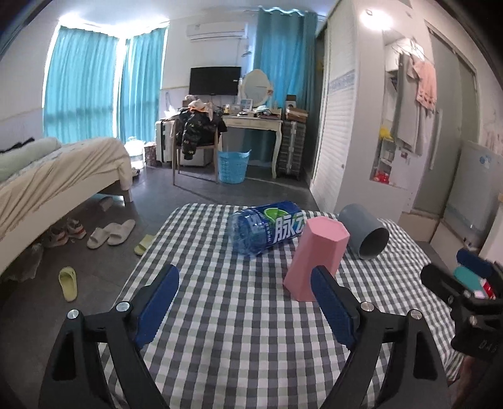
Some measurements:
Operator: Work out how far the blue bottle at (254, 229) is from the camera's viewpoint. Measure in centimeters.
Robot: Roughly 26.5 cm.
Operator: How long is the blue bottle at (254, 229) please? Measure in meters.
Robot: I'd put the blue bottle at (254, 229) at 0.124 m.
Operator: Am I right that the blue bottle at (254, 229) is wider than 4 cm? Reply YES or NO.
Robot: YES
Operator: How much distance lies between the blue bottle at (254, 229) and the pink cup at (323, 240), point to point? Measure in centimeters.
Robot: 10.4 cm or so.
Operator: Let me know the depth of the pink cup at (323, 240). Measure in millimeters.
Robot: Depth: 188 mm.
